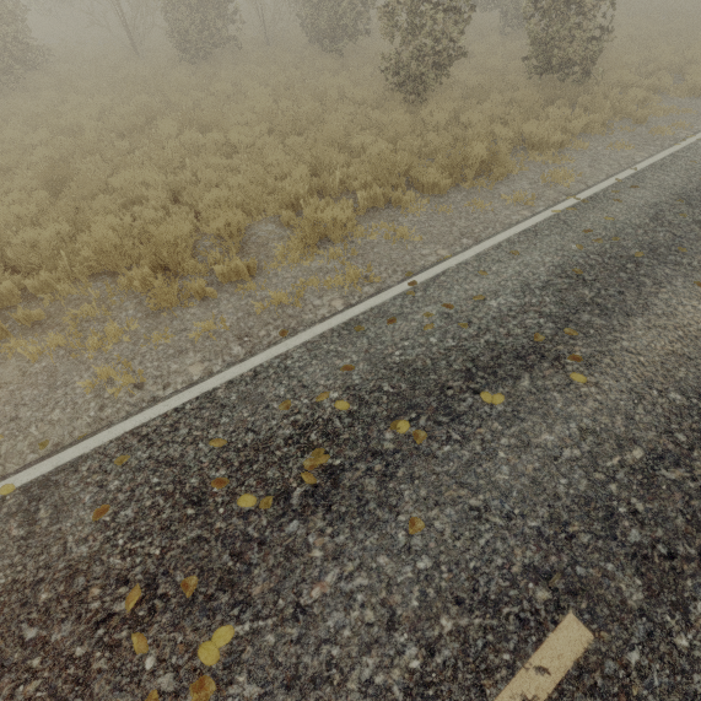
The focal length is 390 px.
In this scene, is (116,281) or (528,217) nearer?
(116,281)

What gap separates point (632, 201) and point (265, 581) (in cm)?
779

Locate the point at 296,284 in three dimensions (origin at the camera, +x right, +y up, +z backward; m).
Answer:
(-0.77, 0.95, -5.72)

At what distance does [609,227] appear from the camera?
19.9ft

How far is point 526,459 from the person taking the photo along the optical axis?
10.9ft

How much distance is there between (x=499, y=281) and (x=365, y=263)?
6.52ft

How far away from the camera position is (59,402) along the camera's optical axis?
4.42m

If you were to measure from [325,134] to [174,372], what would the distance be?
699 centimetres

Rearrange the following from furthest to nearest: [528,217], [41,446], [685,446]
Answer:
[528,217], [41,446], [685,446]

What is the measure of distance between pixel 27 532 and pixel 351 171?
7566 mm

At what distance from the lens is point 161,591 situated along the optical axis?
278cm

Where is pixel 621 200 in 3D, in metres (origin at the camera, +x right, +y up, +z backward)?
(4.58, 2.52, -6.65)

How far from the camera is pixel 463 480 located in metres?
3.23

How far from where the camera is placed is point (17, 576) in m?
2.94

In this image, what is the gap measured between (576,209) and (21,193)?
9752 millimetres

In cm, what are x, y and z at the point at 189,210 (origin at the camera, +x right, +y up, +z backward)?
(-311, 270, -775)

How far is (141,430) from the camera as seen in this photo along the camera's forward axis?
389 cm

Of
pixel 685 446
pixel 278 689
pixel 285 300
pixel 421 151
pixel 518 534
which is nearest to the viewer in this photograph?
pixel 278 689

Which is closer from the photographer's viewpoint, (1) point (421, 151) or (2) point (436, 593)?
(2) point (436, 593)

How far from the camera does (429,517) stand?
119 inches

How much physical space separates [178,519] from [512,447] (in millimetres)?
2887

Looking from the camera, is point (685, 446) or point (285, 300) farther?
point (285, 300)

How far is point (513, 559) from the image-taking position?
2.78 metres
